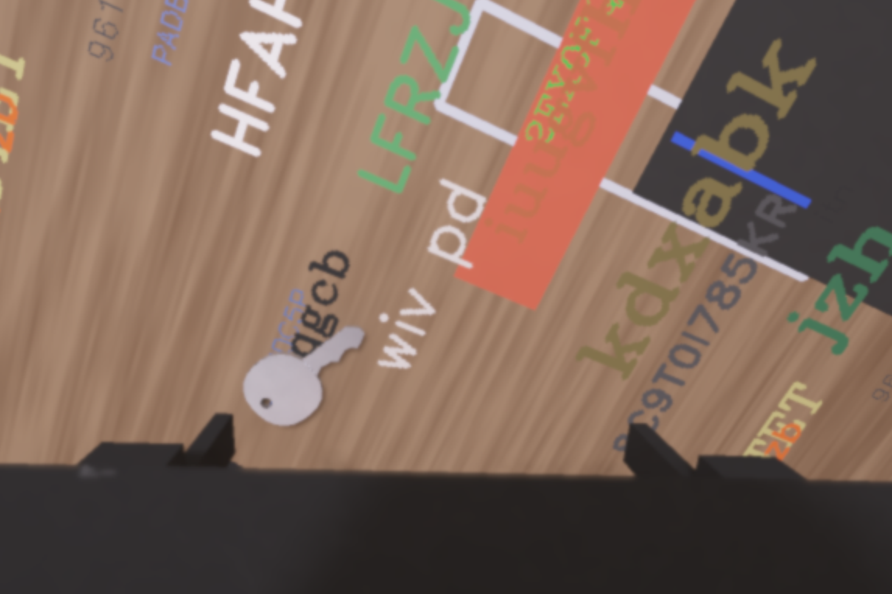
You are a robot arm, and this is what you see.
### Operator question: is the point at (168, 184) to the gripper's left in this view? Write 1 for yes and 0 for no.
1

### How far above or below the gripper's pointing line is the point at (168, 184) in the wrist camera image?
up: 54mm

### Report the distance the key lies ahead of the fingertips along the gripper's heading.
54mm

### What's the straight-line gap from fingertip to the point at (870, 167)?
160mm

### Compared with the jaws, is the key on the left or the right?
left

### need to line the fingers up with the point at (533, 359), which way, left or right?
right

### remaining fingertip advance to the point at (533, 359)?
58mm

